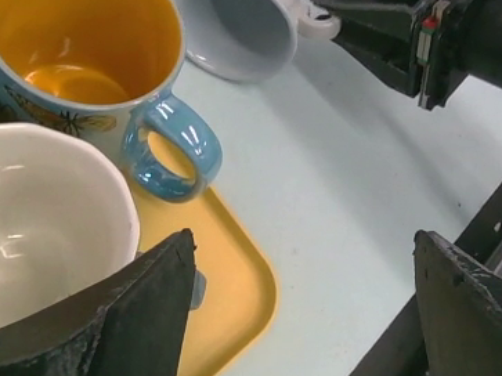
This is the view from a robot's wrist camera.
(1) In a per-half count of items, which half's total, left or right, does the handle seen at 168,116 not add to? Answer in JSON.
Solution: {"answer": "right"}
(2) Is the gripper's horizontal pixel coordinate smaller or larger than the handle seen at 168,116's, when x is measured from the right edge of the camera image? Answer in JSON.
Solution: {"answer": "smaller"}
